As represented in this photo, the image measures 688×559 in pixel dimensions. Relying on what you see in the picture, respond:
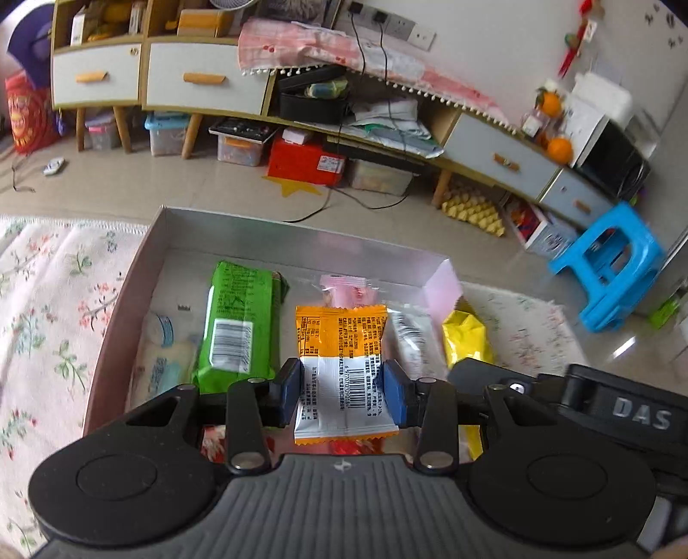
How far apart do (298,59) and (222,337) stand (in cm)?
79.2

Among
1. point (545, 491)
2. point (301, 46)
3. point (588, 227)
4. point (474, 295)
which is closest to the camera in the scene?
point (545, 491)

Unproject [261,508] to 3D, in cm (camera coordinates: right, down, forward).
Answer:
(-1.4, 3.8, 4.6)

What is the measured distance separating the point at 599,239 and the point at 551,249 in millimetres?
292

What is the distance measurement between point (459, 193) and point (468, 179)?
17.7 centimetres

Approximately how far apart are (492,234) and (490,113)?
49.0 cm

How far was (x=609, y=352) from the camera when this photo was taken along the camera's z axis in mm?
945

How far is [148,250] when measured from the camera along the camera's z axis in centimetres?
19.0

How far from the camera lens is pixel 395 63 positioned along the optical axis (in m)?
0.707

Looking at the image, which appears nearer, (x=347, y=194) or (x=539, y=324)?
(x=539, y=324)

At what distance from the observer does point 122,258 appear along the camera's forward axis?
0.719ft

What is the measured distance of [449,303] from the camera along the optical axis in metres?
0.268

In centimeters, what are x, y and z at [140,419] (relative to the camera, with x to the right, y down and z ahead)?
(-5.5, 3.5, 7.0)

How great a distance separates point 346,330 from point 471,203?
1.185 m

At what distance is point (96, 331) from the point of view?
17.7 cm

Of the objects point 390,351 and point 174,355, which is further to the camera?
point 390,351

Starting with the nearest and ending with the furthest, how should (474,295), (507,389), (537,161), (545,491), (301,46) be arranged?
1. (545,491)
2. (507,389)
3. (474,295)
4. (301,46)
5. (537,161)

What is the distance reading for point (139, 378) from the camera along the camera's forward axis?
0.502 ft

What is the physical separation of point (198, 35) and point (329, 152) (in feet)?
1.727

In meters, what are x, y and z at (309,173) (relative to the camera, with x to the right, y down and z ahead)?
(-0.095, -0.363, 0.930)

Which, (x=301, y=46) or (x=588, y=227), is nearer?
(x=301, y=46)

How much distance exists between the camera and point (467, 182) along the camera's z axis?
123.1 cm

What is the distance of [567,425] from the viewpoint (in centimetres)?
6.3
